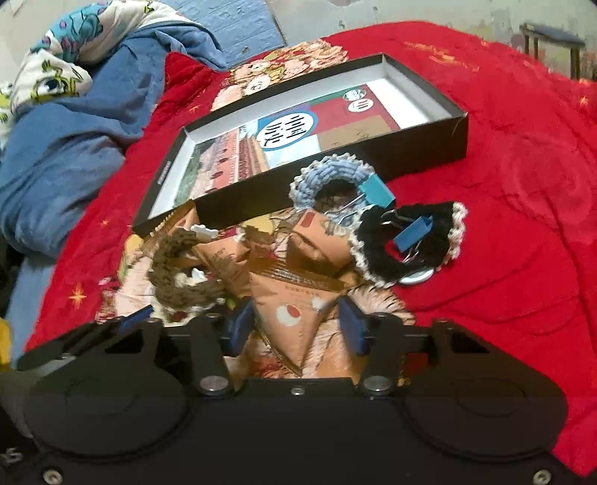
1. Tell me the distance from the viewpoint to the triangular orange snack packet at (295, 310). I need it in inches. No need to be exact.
5 inches
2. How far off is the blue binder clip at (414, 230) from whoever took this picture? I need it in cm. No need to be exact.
16 centimetres
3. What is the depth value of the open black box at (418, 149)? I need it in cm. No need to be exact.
20 centimetres
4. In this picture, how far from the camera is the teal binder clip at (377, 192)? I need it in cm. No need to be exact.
19 centimetres
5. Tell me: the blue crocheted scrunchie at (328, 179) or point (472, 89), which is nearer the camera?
the blue crocheted scrunchie at (328, 179)
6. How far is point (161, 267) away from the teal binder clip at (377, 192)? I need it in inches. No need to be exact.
7 inches
